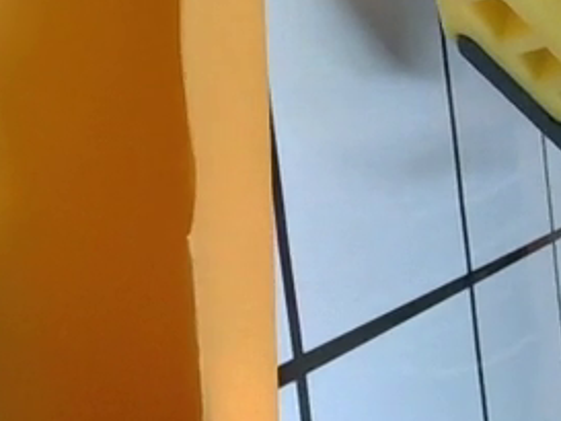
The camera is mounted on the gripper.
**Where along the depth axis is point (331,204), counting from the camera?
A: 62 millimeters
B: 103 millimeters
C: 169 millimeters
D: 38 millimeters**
C: 169 millimeters

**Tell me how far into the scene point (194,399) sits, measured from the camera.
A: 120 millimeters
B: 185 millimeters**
A: 120 millimeters

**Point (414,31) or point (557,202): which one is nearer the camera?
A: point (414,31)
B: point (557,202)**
A: point (414,31)

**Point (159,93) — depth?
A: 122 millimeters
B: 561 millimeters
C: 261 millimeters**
A: 122 millimeters

